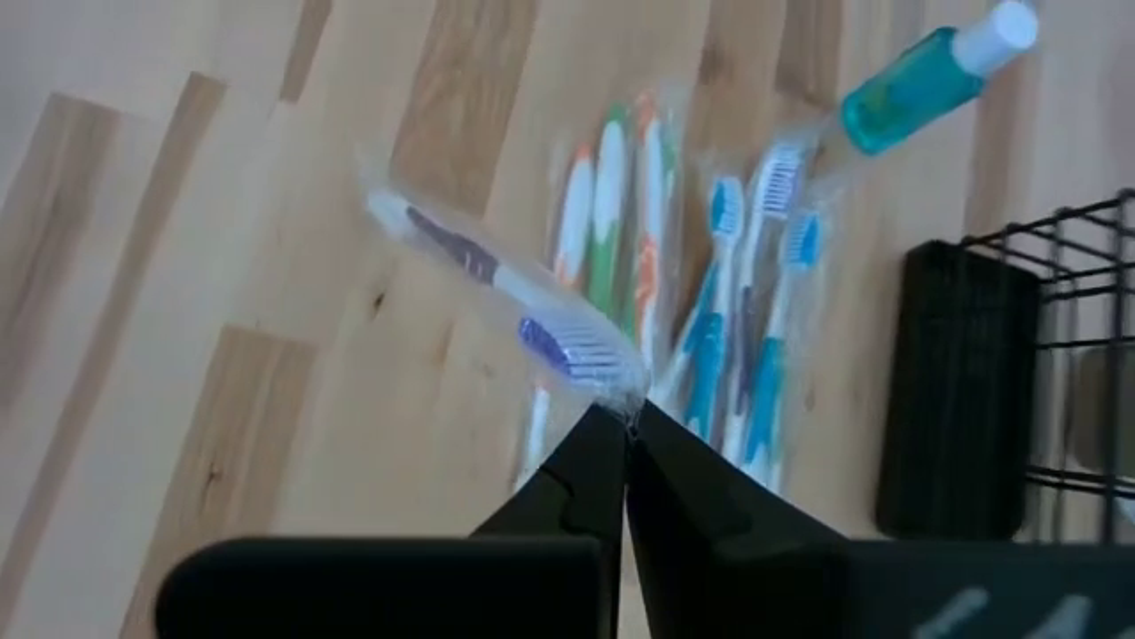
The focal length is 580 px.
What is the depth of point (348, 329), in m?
0.244
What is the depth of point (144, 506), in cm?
21.9
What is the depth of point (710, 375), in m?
0.263
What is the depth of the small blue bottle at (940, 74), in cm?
27.4
